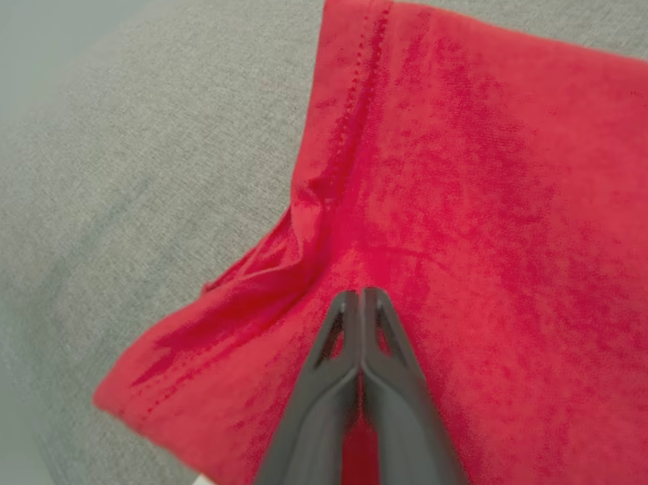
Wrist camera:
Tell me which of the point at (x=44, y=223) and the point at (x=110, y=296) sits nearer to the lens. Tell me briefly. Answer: Looks like the point at (x=110, y=296).
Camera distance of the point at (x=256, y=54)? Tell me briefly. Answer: Estimated at 26.4cm.
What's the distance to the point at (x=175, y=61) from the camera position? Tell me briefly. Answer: Estimated at 30.0cm.
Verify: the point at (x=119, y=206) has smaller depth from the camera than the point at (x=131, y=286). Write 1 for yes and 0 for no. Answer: 0
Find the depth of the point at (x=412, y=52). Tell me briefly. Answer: Maybe 12.0cm.
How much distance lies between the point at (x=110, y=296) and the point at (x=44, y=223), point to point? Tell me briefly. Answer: About 8.8cm, straight-line.
